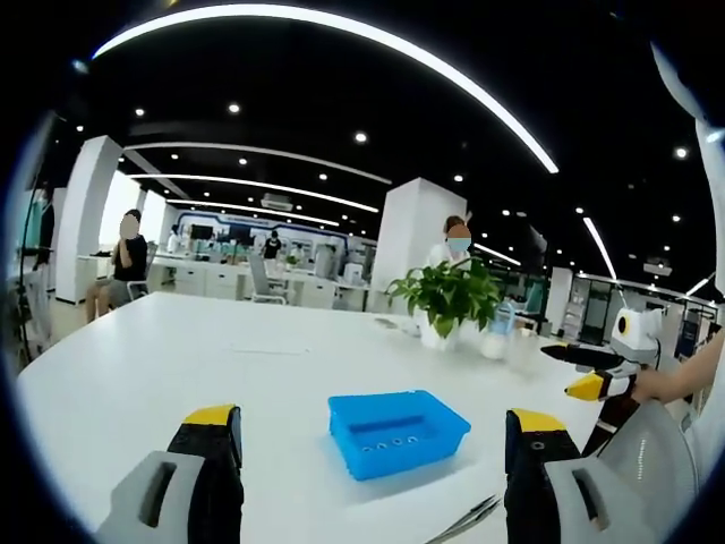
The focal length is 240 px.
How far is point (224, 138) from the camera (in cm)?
250.8
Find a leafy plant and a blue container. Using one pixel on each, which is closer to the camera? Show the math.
Leafy plant: at (454, 294), depth: about 71.6 cm
Blue container: at (389, 433), depth: about 31.7 cm
Comparison: 31.7 < 71.6
Closer: blue container
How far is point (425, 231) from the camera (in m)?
3.231
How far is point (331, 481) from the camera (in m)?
0.206
